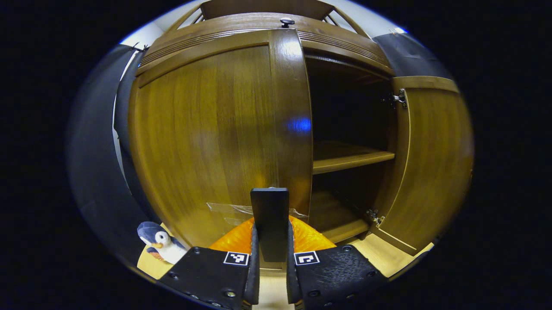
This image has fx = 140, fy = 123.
(1) Given 20 centimeters, is the flat black handle at (269, 206) nearer the camera than that?
Solution: yep
(2) From the camera, how far is the spot at (308, 172)?
Solution: 13.9 centimeters
(3) Range to the spot at (167, 137)?
Solution: 11.3 centimeters
(4) The spot at (227, 134) — depth?
Solution: 11.8 centimeters
